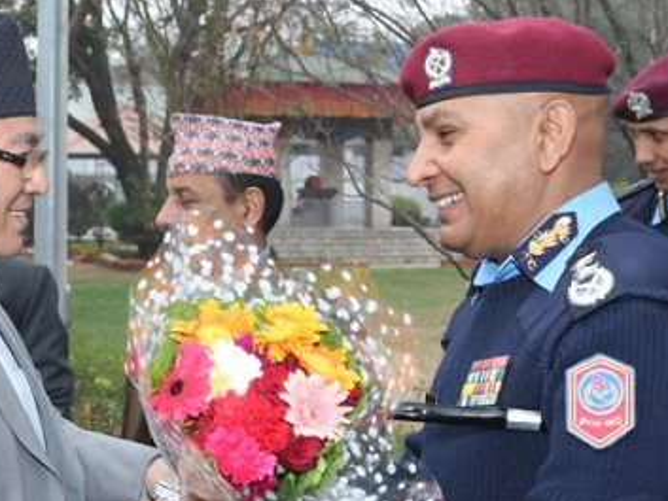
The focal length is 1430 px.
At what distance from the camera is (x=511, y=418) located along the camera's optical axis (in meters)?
2.36

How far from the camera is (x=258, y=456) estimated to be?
2188mm

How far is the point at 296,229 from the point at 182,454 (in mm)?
28777

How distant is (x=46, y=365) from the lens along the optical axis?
5.36m

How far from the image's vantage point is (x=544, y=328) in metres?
2.43

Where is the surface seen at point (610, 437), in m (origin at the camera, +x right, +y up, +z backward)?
(0.42, -0.29, -2.24)

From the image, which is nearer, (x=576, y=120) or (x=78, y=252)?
(x=576, y=120)

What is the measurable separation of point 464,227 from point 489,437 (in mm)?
393

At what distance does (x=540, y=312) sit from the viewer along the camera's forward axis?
2.47 meters

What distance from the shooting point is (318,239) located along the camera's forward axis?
33161 mm

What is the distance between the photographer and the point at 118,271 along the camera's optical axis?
95.5ft

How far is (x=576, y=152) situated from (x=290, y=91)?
582cm

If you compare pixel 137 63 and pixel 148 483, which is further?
pixel 137 63

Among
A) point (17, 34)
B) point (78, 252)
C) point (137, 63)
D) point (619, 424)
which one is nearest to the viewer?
point (619, 424)

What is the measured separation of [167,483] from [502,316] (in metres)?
0.74

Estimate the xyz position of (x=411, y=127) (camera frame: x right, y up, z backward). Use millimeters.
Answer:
(356, 569, -6807)

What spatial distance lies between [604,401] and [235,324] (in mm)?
598

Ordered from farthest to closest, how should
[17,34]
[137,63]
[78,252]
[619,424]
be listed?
1. [78,252]
2. [137,63]
3. [17,34]
4. [619,424]

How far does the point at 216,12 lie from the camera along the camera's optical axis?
9316mm

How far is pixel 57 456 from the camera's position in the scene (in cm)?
278

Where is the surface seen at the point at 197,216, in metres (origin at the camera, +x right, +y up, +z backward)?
(-0.36, 0.09, -3.84)

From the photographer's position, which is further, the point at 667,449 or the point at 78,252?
the point at 78,252

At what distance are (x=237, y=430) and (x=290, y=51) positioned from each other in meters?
5.93
